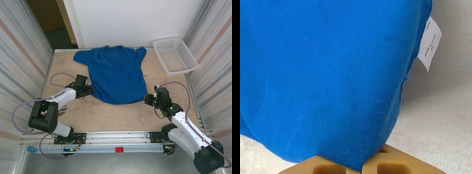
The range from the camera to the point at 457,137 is 16.4cm.
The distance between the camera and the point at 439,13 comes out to 17.8cm.
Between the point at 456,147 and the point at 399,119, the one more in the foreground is the point at 456,147.
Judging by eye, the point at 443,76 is 17.3cm from the camera.
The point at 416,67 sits 18.7cm from the camera.
